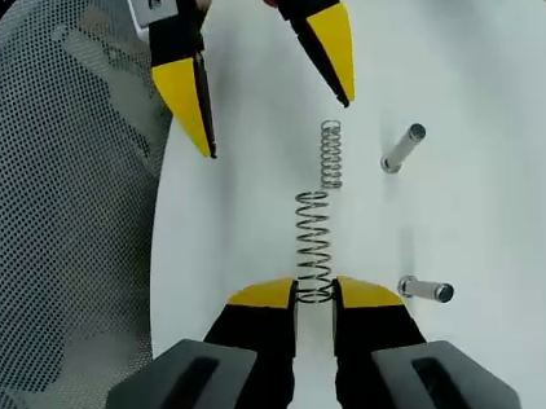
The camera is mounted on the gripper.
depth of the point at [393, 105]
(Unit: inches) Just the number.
8.4
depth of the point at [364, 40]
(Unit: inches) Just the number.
9.2
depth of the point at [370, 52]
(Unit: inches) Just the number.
9.0
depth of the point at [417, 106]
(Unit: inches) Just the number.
8.3
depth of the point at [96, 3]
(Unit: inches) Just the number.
5.9
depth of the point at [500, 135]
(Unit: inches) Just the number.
7.8
